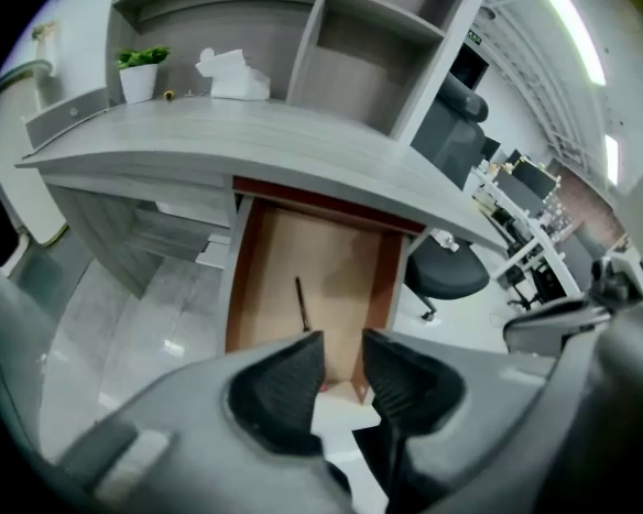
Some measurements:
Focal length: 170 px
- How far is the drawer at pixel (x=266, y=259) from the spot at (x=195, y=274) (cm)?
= 74.7
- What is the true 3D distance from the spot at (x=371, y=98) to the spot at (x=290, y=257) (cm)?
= 45.7
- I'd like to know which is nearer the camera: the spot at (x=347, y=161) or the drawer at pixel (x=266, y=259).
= spot at (x=347, y=161)
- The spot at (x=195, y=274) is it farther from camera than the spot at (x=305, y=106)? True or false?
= true
